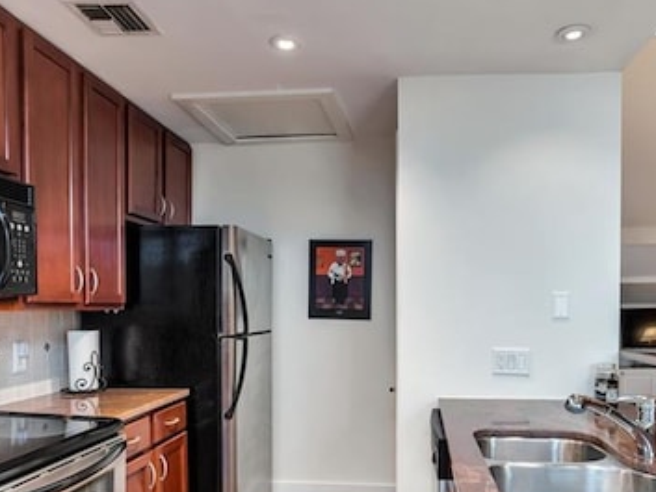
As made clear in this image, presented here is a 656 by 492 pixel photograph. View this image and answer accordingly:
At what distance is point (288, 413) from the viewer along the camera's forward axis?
3480 mm

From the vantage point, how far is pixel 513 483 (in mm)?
1598

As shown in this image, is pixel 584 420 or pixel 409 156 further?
pixel 409 156

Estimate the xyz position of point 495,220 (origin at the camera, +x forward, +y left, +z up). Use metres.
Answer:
(2.42, -0.76, 0.11)

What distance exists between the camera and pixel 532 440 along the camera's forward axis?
1830mm

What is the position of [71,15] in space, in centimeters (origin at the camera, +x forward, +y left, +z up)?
(204, 89, 80)

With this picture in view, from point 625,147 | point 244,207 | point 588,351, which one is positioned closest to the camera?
point 588,351

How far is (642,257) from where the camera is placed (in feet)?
21.9

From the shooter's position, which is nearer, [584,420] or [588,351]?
[584,420]

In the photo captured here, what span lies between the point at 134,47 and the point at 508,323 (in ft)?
6.37

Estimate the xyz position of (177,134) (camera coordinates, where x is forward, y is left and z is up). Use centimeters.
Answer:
(343, 90, 66)

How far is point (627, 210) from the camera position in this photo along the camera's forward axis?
19.3ft

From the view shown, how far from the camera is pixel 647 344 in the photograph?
7538 millimetres

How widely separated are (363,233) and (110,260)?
60.0 inches

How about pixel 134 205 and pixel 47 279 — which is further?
pixel 134 205

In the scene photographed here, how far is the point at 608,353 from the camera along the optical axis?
2.31 metres

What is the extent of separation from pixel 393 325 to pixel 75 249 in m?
1.87

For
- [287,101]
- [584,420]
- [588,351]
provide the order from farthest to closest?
1. [287,101]
2. [588,351]
3. [584,420]

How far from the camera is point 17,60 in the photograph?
209 cm

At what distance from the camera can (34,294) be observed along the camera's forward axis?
206cm

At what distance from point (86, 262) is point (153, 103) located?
93 centimetres

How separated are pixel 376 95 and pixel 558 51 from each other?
87 cm

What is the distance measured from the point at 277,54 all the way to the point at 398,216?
0.85 m
